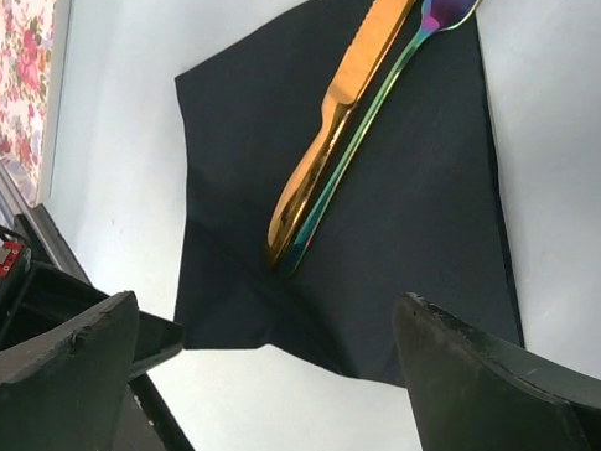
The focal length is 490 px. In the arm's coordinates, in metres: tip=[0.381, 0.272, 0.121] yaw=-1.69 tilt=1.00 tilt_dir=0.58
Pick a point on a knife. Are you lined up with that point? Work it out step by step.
Knife: at (363, 82)
Going straight down, the gripper lands at: (428, 251)
Error right in the picture ≈ -0.034 m
Error up in the picture ≈ 0.076 m
Picture right, in the arm's axes = (cos(yaw), sin(yaw)) = (cos(-1.69), sin(-1.69)) = (-0.119, -0.993)
Picture up, in the arm's axes = (-sin(yaw), cos(yaw)) = (0.993, -0.119)
Move = error right × picture right + error up × picture up = -0.034 × (-0.119, -0.993) + 0.076 × (0.993, -0.119) = (0.080, 0.025) m
Goal = tip + move = (0.381, 0.272) + (0.080, 0.025) = (0.461, 0.297) m
Length of the move = √(0.080² + 0.025²) = 0.084 m
Lined up (within 0.02 m)? 0.084 ≥ 0.02, so no
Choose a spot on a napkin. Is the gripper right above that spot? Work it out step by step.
Napkin: at (413, 218)
Going straight down, the gripper lands at: (428, 251)
Error right in the picture ≈ -0.008 m
Error up in the picture ≈ 0.014 m
Picture right, in the arm's axes = (cos(yaw), sin(yaw)) = (cos(-1.69), sin(-1.69)) = (-0.119, -0.993)
Picture up, in the arm's axes = (-sin(yaw), cos(yaw)) = (0.993, -0.119)
Move = error right × picture right + error up × picture up = -0.008 × (-0.119, -0.993) + 0.014 × (0.993, -0.119) = (0.015, 0.006) m
Goal = tip + move = (0.381, 0.272) + (0.015, 0.006) = (0.396, 0.278) m
Length of the move = √(0.015² + 0.006²) = 0.016 m
Lined up (within 0.02 m)? 0.016 < 0.02, so yes
